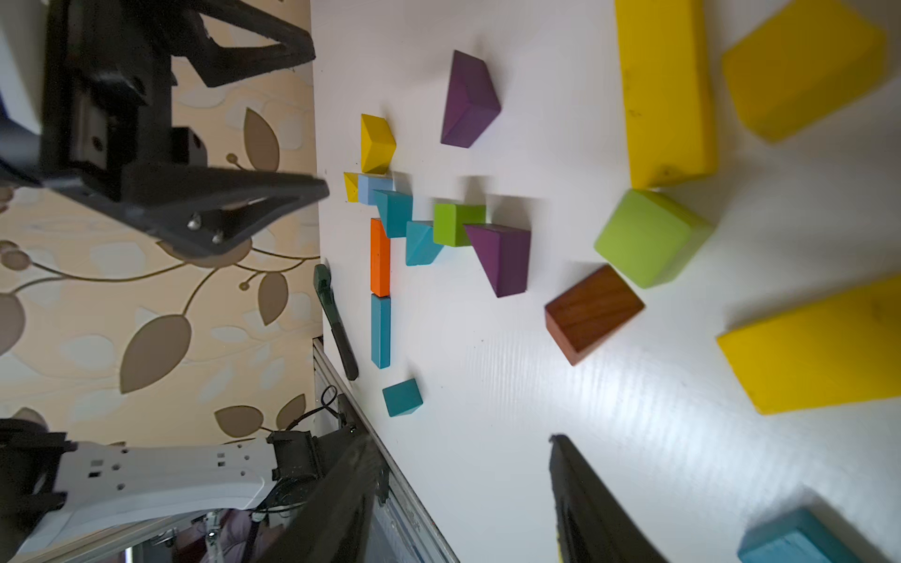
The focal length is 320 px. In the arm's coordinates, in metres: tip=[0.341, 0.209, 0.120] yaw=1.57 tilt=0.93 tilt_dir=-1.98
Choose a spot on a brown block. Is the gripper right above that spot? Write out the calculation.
Brown block: at (599, 303)
Spot straight below the gripper: (630, 358)
Gap right in the picture ≈ -0.011 m
Gap up in the picture ≈ 0.028 m
Picture right, in the arm's axes = (cos(yaw), sin(yaw)) = (cos(1.57), sin(1.57)) = (0.001, 1.000)
Picture up, in the arm's axes = (-sin(yaw), cos(yaw)) = (-1.000, 0.001)
Move = gap right × picture right + gap up × picture up = -0.011 × (0.001, 1.000) + 0.028 × (-1.000, 0.001) = (-0.028, -0.011) m
Target = tip + move = (0.341, 0.209) + (-0.028, -0.011) = (0.313, 0.198) m
Length of the move = √((-0.028)² + (-0.011)²) = 0.030 m
Lined up (within 0.02 m)? 0.030 ≥ 0.02, so no
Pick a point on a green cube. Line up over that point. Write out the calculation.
Green cube: at (652, 237)
Spot straight below the gripper: (630, 358)
Gap right in the picture ≈ 0.017 m
Gap up in the picture ≈ 0.061 m
Picture right, in the arm's axes = (cos(yaw), sin(yaw)) = (cos(1.57), sin(1.57)) = (0.001, 1.000)
Picture up, in the arm's axes = (-sin(yaw), cos(yaw)) = (-1.000, 0.001)
Move = gap right × picture right + gap up × picture up = 0.017 × (0.001, 1.000) + 0.061 × (-1.000, 0.001) = (-0.061, 0.017) m
Target = tip + move = (0.341, 0.209) + (-0.061, 0.017) = (0.280, 0.226) m
Length of the move = √((-0.061)² + 0.017²) = 0.063 m
Lined up to begin with (within 0.02 m)? 0.063 ≥ 0.02, so no
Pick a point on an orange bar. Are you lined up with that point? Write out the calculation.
Orange bar: at (380, 254)
Spot straight below the gripper: (630, 358)
Gap right in the picture ≈ -0.276 m
Gap up in the picture ≈ 0.034 m
Picture right, in the arm's axes = (cos(yaw), sin(yaw)) = (cos(1.57), sin(1.57)) = (0.001, 1.000)
Picture up, in the arm's axes = (-sin(yaw), cos(yaw)) = (-1.000, 0.001)
Move = gap right × picture right + gap up × picture up = -0.276 × (0.001, 1.000) + 0.034 × (-1.000, 0.001) = (-0.034, -0.276) m
Target = tip + move = (0.341, 0.209) + (-0.034, -0.276) = (0.307, -0.067) m
Length of the move = √((-0.034)² + (-0.276)²) = 0.278 m
Lined up (within 0.02 m)? 0.278 ≥ 0.02, so no
